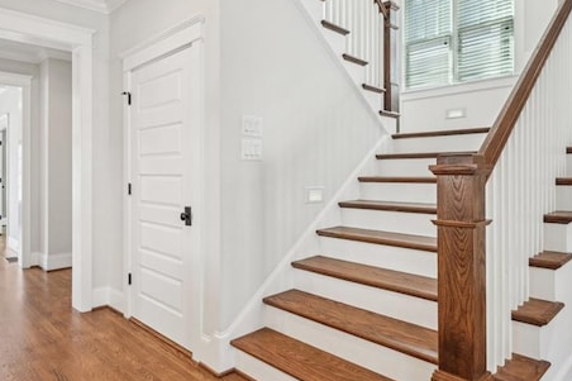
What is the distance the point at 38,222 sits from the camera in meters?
4.89

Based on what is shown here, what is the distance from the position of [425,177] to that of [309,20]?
1.46 meters

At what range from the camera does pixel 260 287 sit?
2.64 m

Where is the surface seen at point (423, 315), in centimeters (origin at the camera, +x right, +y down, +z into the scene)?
(70, 65, 220)

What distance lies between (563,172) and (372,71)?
5.73 ft

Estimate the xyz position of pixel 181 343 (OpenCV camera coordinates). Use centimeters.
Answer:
(-73, 106, 274)

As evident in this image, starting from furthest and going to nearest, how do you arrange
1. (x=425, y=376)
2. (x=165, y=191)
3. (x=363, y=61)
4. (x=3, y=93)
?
1. (x=3, y=93)
2. (x=363, y=61)
3. (x=165, y=191)
4. (x=425, y=376)

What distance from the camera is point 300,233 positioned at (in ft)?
9.59

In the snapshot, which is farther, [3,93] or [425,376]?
[3,93]

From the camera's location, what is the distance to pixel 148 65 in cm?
298

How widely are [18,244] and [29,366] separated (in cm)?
386

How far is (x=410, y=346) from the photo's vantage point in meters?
1.98

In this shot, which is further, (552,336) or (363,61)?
(363,61)

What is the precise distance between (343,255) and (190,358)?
1243mm

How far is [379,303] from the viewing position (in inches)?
93.1

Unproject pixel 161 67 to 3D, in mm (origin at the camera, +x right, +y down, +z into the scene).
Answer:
(-931, -914, 2853)

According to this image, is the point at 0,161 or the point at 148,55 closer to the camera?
the point at 148,55

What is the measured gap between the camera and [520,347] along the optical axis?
6.31ft

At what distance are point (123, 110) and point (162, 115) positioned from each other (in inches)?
24.8

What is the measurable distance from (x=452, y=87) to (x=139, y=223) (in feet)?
12.4

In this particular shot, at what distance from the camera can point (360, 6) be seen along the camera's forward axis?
361cm

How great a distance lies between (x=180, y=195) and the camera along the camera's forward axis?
2715 millimetres

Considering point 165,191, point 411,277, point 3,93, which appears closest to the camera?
point 411,277
